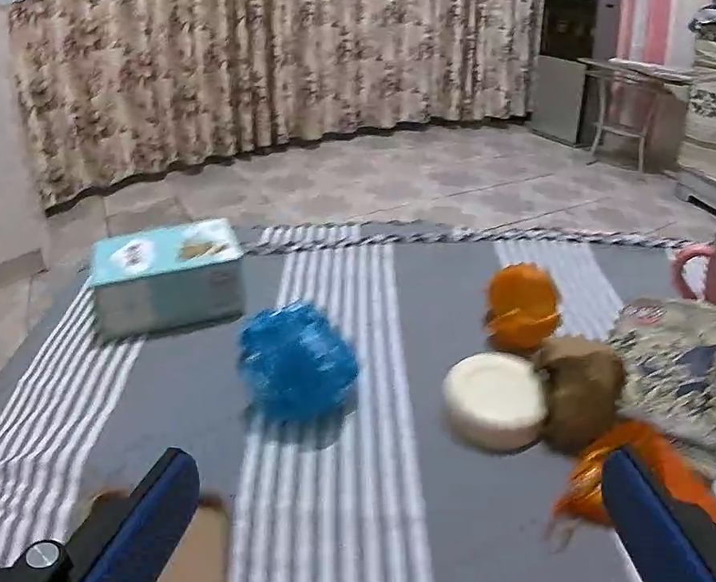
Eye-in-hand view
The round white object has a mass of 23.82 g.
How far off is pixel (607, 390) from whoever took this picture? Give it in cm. 21.6
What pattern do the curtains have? a floral print
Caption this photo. A gripper reaches over a striped cloth scattered with small objects, with long curtains behind.
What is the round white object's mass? 23.82 g
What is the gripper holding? nothing
